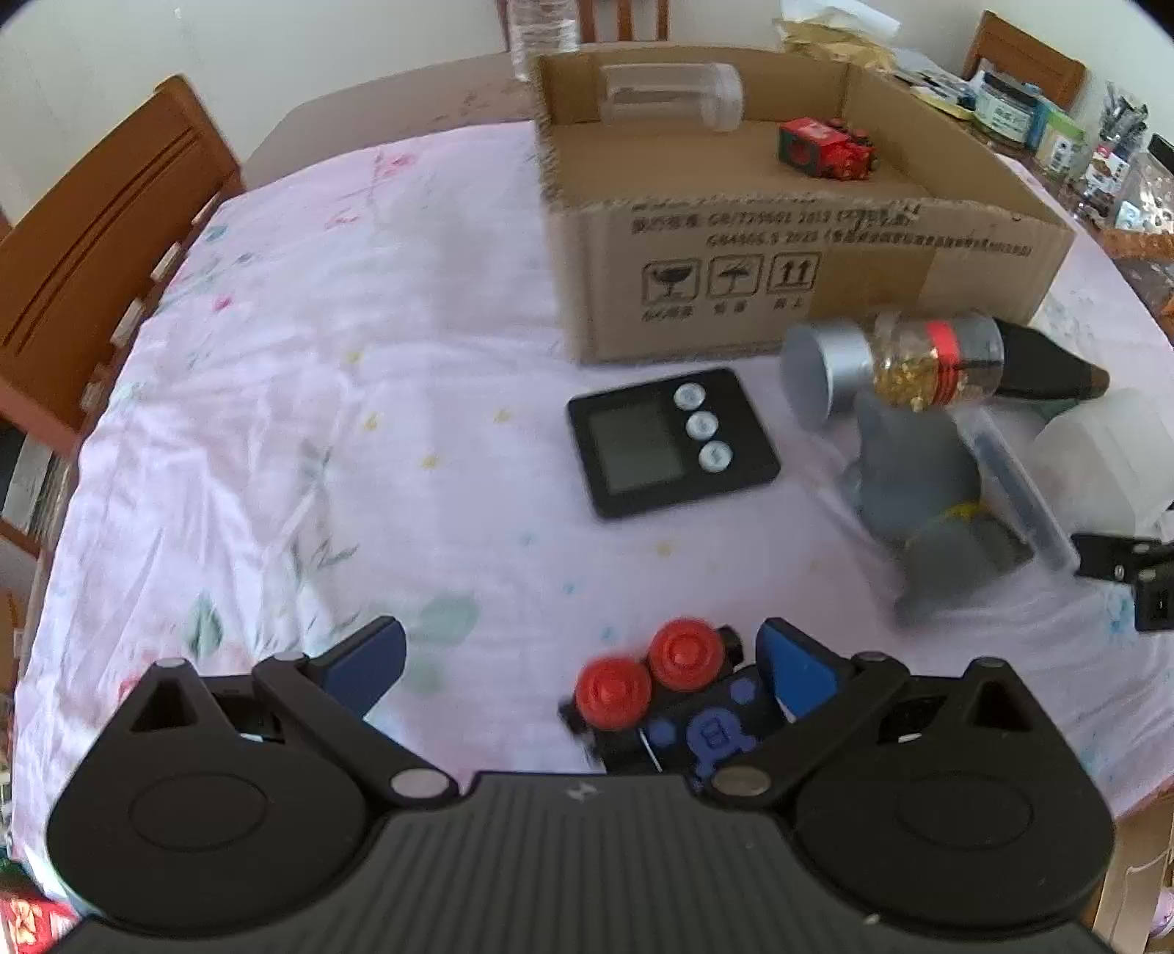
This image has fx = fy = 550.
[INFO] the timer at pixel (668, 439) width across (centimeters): 7
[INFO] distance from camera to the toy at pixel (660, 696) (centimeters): 13
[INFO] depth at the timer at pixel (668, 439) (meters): 0.19
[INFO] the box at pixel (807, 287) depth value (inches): 7
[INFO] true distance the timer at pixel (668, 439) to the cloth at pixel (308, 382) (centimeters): 16
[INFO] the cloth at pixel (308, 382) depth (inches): 9
